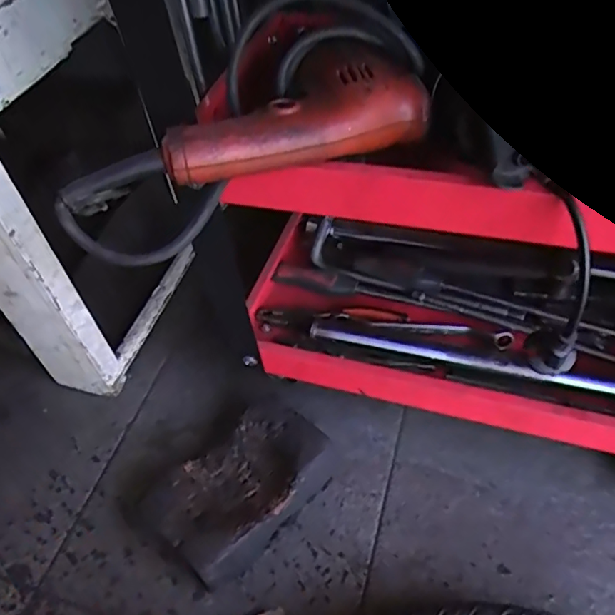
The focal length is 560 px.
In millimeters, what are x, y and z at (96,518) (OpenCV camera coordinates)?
(-215, 215, 574)

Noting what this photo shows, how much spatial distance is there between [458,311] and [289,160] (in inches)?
12.70

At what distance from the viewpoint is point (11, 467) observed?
24.66 inches

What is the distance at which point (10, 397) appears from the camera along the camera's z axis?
2.297ft

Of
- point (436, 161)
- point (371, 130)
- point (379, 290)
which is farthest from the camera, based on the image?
point (379, 290)

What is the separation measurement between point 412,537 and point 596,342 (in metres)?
0.28

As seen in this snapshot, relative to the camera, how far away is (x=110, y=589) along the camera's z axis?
0.53 m

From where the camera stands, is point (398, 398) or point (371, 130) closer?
point (371, 130)

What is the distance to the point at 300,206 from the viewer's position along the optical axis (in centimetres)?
40.8

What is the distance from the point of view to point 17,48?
1.515ft

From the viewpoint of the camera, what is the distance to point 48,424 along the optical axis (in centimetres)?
65.5

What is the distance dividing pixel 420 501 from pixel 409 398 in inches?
4.18

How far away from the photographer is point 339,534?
54.5 cm

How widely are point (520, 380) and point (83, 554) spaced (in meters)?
0.46

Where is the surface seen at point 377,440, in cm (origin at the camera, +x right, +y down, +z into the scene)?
(7.5, 14.3, 60.3)

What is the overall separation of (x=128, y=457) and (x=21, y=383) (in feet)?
0.62

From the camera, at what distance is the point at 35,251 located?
50.5 cm

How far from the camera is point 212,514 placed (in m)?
0.52

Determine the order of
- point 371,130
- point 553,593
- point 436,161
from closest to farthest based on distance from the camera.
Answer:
point 371,130
point 436,161
point 553,593

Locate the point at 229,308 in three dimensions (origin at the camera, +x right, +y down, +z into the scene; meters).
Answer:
(-0.100, 0.001, 0.721)

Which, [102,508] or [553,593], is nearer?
[553,593]

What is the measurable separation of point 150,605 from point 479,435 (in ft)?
1.19

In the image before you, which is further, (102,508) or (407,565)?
(102,508)
